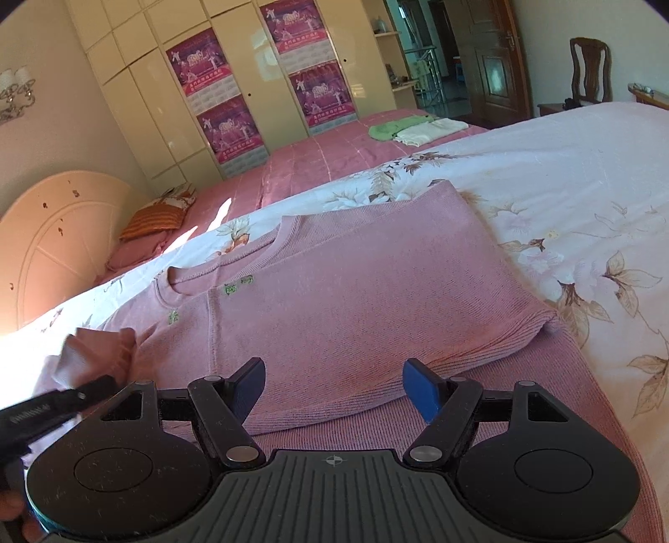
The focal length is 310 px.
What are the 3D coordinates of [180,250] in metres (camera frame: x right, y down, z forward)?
(-0.228, -0.058, 0.421)

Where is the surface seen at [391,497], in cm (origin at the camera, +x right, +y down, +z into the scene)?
(1.0, 3.7, 4.7)

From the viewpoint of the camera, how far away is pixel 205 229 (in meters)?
1.31

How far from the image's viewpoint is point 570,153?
0.941ft

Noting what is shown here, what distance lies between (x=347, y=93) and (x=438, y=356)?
2.42 m

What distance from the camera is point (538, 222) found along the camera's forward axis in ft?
0.74

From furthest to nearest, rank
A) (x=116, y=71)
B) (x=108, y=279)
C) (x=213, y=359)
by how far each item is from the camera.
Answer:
(x=116, y=71) > (x=108, y=279) > (x=213, y=359)

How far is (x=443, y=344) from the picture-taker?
179 mm

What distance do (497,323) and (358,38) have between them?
2489 millimetres

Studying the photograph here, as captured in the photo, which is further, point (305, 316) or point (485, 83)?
point (485, 83)

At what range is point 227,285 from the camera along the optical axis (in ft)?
0.96

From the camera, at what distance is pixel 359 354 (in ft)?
0.64

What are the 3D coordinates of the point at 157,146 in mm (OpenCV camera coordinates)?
(-1384, -1122, 1977)

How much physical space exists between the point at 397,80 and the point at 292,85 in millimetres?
922

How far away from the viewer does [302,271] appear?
27.9 centimetres

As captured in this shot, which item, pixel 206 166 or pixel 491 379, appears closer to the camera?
pixel 491 379

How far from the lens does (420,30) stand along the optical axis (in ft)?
12.90

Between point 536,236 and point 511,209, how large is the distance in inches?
1.82

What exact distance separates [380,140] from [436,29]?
5.28 m

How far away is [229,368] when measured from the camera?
22.2 cm

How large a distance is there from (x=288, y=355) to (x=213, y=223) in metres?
1.29

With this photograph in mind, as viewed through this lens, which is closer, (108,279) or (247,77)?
(108,279)

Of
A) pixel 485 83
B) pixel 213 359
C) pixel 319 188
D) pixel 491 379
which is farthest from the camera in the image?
pixel 485 83
